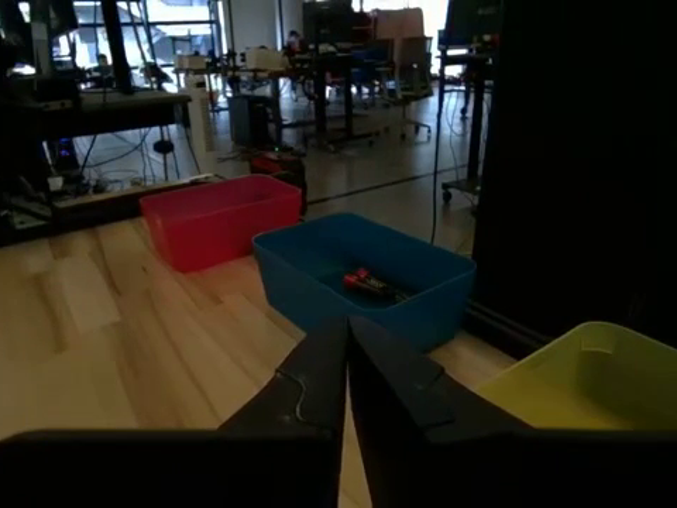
[INFO] the spot at pixel (626,390) camera range: 0.32 meters
[INFO] the spot at pixel (385,45) range from camera: 4.49 meters
[INFO] the spot at pixel (295,98) distance from viewpoint: 5.06 meters
[INFO] camera range to the spot at pixel (432,337): 0.38 meters
[INFO] the spot at pixel (367,110)/the spot at pixel (137,301) closer to camera: the spot at pixel (137,301)
[INFO] camera-to-spot at pixel (305,33) distance: 4.35 meters
